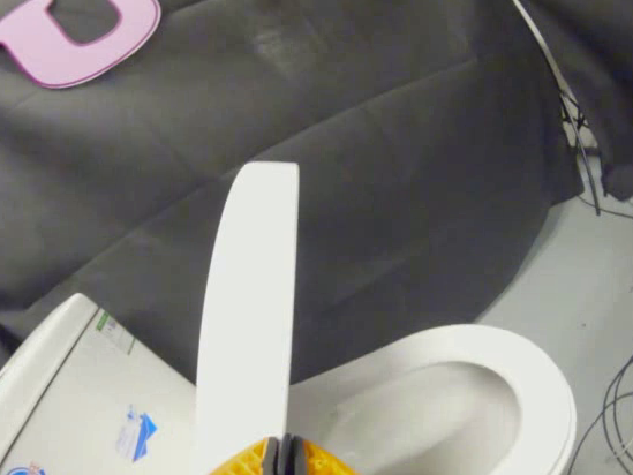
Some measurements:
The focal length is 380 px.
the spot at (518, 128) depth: 0.814 metres
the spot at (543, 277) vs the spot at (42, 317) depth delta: 0.349 metres
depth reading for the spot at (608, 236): 0.887 metres
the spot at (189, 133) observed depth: 0.596 metres
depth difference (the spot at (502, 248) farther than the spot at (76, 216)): 0.316 metres
